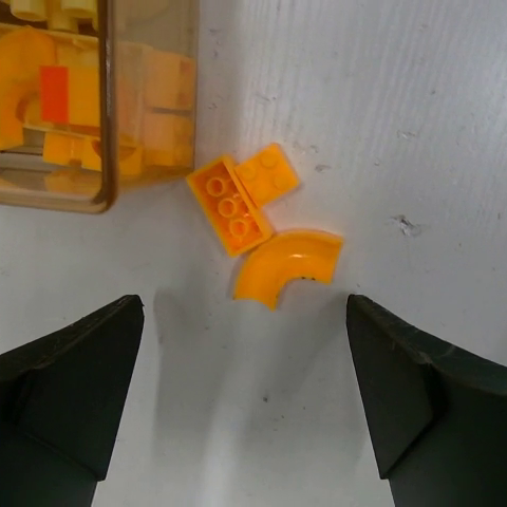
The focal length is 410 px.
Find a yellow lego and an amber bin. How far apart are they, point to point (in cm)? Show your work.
Yellow lego: at (267, 176), depth: about 13.7 cm
Amber bin: at (35, 147), depth: about 14.6 cm
Gap in the image plane: about 8.3 cm
Depth gap = 14.6 - 13.7 = 0.9 cm
Straight-line distance = sqrt(gap in the image plane^2 + depth gap^2) = sqrt(8.3^2 + 0.9^2) = 8.3 cm
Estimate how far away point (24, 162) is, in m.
0.15
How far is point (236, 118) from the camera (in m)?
0.14
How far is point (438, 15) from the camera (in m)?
0.12
